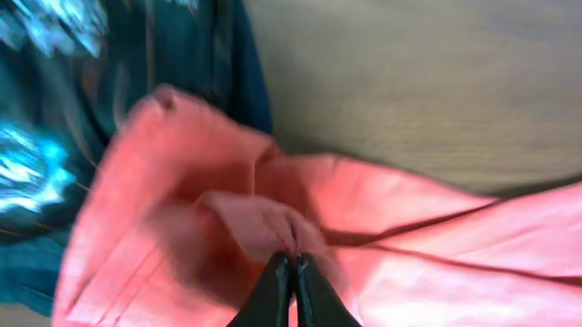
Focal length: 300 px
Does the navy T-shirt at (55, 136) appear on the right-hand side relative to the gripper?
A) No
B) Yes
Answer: A
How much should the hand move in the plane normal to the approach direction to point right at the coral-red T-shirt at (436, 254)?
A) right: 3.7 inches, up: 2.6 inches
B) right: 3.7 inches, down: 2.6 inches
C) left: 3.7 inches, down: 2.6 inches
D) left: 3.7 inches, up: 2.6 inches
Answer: B
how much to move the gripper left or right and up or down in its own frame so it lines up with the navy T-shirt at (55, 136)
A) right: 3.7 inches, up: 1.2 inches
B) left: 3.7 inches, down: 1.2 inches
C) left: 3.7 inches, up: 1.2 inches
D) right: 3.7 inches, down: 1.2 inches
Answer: C
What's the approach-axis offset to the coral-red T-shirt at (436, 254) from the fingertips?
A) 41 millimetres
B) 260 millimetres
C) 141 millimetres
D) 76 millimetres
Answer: D
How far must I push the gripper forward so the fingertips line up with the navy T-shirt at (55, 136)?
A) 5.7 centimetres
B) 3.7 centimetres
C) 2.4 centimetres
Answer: B
